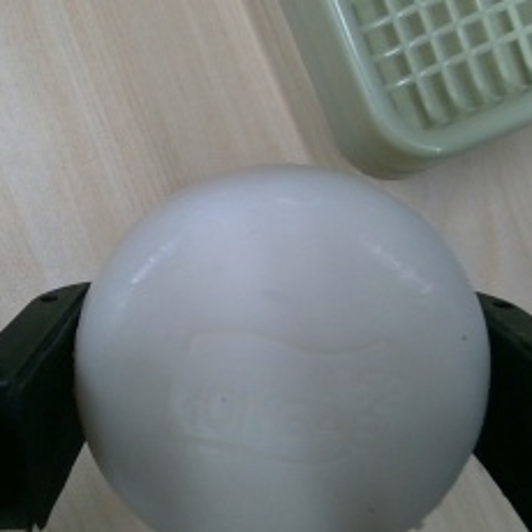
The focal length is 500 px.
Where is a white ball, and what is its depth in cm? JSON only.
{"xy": [283, 352], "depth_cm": 6.7}
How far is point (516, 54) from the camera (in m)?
0.157
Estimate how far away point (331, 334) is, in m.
0.067
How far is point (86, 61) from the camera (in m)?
0.170
